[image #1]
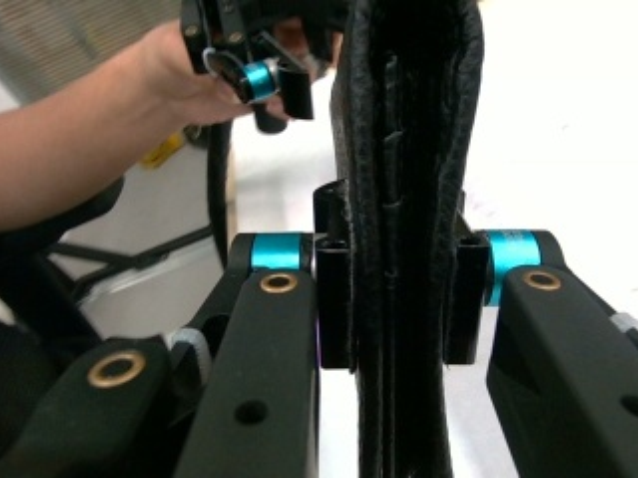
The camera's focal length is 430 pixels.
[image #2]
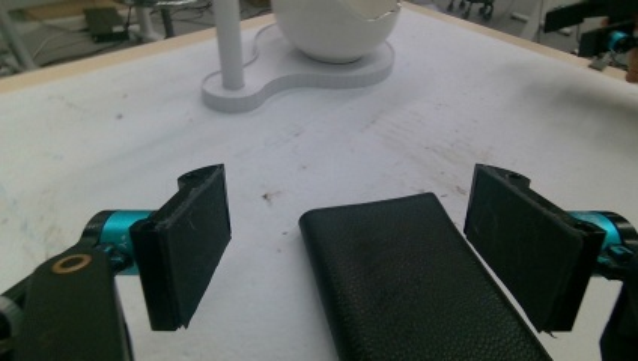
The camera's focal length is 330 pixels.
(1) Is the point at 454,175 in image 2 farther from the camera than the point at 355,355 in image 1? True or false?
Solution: True.
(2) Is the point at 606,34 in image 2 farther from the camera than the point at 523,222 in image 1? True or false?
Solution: True.
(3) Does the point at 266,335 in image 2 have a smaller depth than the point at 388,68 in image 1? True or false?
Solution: False.
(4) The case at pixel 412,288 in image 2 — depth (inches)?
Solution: 6.5
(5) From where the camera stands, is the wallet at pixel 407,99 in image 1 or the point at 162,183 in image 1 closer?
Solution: wallet at pixel 407,99 in image 1
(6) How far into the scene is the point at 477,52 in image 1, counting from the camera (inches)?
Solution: 2.9
